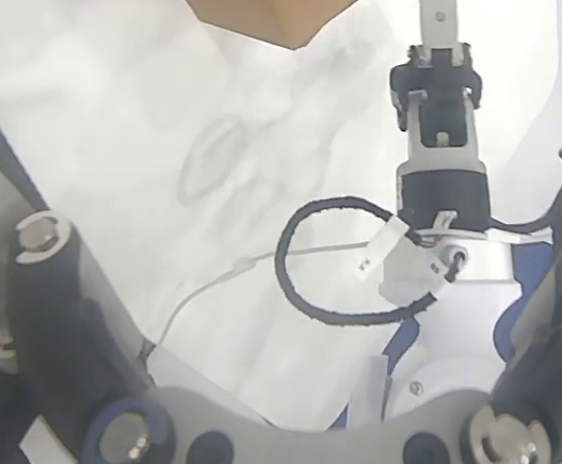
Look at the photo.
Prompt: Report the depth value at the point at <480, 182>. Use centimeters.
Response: Approximately 29.1 centimeters.

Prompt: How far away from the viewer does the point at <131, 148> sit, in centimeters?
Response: The depth is 28.5 centimeters.

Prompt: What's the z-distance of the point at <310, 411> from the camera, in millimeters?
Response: Roughly 569 millimeters.

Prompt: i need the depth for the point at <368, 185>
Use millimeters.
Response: It's about 465 millimeters away.

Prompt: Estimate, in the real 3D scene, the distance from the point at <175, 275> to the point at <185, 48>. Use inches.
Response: Roughly 5.9 inches.

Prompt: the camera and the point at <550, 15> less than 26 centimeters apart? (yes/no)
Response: no

